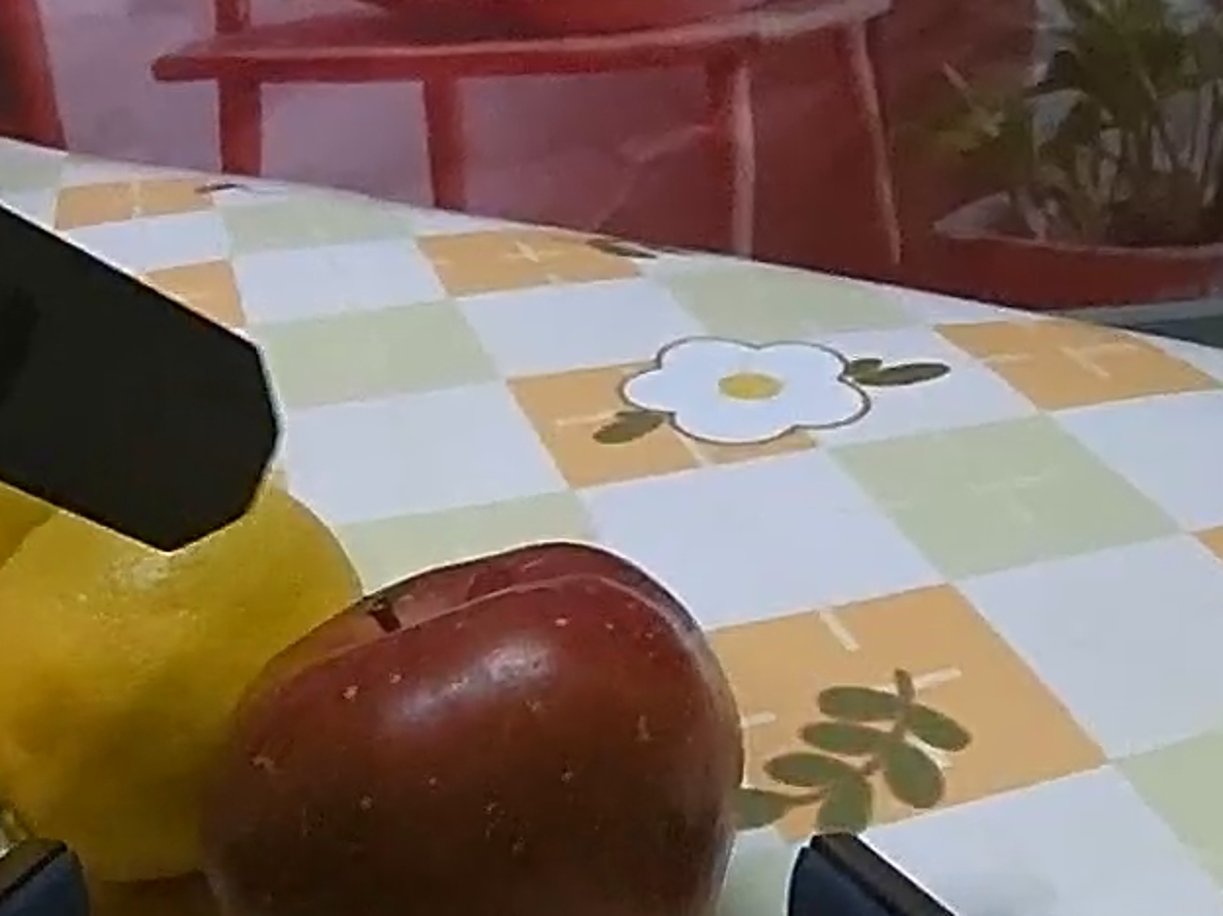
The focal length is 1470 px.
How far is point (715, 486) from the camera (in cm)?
29.3
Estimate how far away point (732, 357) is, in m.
0.346
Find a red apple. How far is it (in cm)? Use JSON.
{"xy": [468, 813], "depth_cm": 14.0}
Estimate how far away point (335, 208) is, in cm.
46.7
